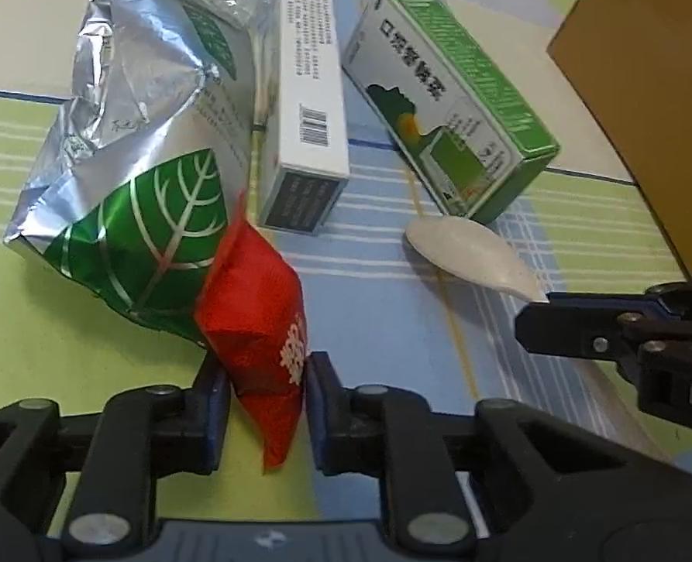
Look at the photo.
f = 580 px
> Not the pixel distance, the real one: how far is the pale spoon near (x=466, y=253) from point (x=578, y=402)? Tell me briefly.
Around 0.081 m.
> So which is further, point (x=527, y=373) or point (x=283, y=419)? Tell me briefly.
Point (x=527, y=373).
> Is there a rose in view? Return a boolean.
False
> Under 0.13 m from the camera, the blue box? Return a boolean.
There isn't a blue box in this view.
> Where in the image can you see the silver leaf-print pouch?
(x=149, y=152)
